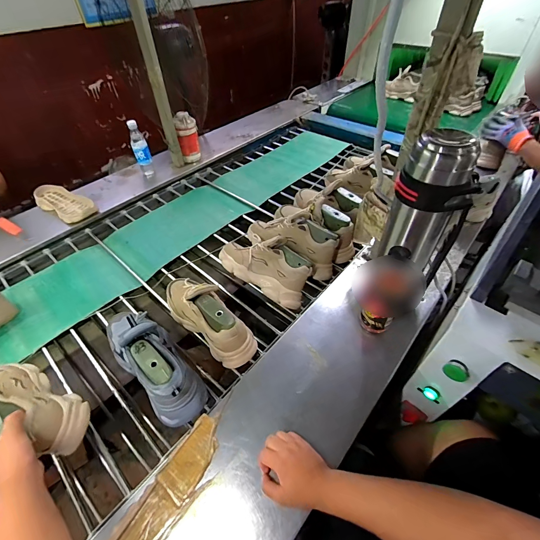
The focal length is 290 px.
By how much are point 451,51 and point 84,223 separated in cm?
111.0

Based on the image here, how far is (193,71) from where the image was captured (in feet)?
4.332

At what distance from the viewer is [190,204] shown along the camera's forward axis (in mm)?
1094

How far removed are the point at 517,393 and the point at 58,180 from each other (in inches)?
108.04

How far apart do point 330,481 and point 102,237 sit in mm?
1003

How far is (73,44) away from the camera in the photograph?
1874 mm

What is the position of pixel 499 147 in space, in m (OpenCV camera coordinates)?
(0.925, -0.495, 1.162)

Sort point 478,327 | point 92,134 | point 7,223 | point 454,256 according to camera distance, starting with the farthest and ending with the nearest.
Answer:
point 92,134
point 7,223
point 454,256
point 478,327

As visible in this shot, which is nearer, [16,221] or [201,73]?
[16,221]

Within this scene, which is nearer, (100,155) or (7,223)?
(7,223)

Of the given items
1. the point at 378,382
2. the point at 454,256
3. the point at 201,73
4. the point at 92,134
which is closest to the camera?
the point at 378,382

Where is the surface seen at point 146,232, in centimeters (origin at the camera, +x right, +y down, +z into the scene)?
(-43.6, -13.2, 101.7)

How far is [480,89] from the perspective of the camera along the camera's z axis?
5.557 ft

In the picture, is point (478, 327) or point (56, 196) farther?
point (56, 196)

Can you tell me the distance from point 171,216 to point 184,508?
34.15 inches

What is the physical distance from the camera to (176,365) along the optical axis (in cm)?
57.5

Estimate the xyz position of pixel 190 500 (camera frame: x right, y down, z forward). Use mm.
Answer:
(-132, 381, 478)

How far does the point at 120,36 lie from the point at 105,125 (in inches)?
23.42

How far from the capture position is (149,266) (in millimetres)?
908

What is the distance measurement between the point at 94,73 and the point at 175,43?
3.824 ft

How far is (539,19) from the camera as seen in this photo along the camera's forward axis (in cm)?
142.1

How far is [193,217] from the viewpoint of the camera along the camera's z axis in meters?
1.055

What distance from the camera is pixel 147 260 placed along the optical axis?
92.2 cm
